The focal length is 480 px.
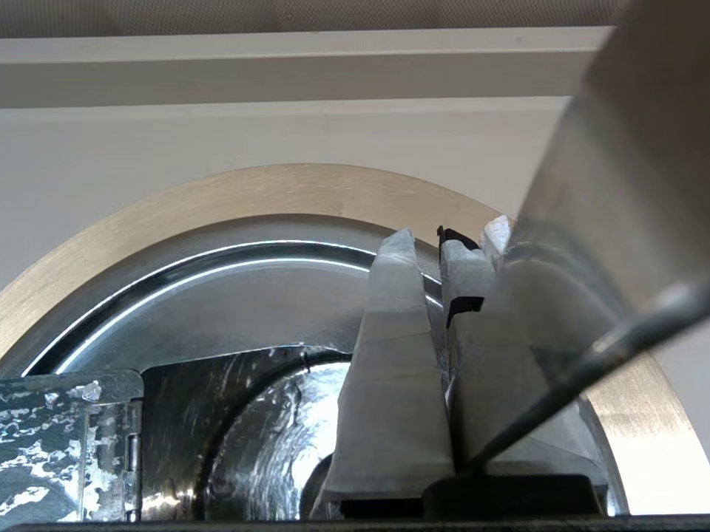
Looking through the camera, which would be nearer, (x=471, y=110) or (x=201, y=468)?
(x=201, y=468)

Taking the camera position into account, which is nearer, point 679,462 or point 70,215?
point 679,462

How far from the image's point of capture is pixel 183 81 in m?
0.233

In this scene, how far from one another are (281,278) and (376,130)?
0.086 meters

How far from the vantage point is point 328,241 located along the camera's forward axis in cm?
20.3

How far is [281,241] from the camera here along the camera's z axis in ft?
0.670

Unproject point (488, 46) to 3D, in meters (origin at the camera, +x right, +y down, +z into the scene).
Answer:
(0.060, -0.098, 0.208)

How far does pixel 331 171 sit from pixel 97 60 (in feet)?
0.388

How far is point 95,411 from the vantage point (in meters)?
0.159

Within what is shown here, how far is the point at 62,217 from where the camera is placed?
0.749 ft

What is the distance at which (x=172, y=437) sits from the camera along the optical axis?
17.6cm

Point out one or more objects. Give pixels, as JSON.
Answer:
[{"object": "flat ladle handle", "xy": [656, 147]}]

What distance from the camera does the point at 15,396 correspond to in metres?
0.155

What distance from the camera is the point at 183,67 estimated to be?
0.740 feet

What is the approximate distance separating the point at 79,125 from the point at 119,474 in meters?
0.175

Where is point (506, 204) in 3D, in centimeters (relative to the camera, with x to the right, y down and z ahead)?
(6.9, -2.8, 21.2)

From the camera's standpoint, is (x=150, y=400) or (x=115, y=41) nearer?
(x=150, y=400)

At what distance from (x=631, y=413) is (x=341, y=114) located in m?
0.180
